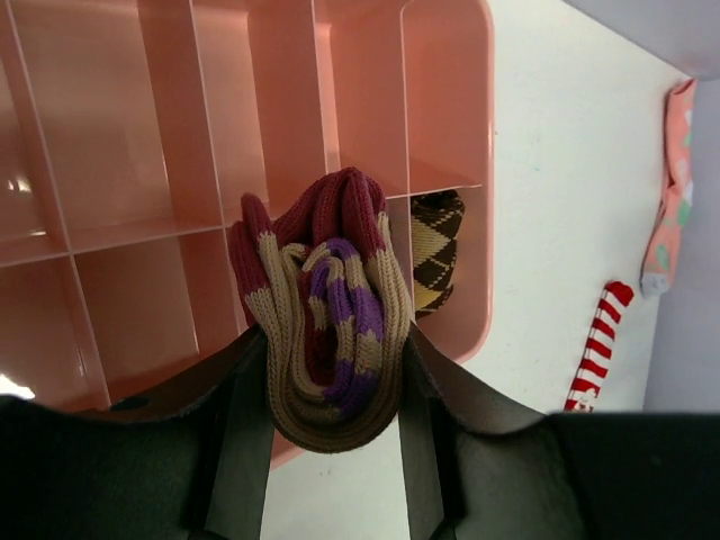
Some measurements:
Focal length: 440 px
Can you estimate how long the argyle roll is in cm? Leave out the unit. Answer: 8.1
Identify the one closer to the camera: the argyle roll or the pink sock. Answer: argyle roll
